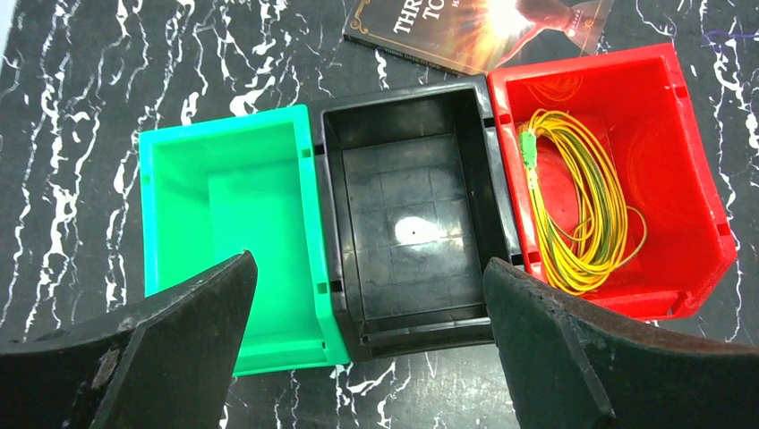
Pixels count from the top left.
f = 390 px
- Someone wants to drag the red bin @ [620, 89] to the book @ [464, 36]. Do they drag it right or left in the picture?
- Left
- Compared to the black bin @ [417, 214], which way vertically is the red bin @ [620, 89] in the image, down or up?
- Up
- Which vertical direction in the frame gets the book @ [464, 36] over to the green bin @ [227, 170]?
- Down
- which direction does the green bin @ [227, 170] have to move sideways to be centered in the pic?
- Right
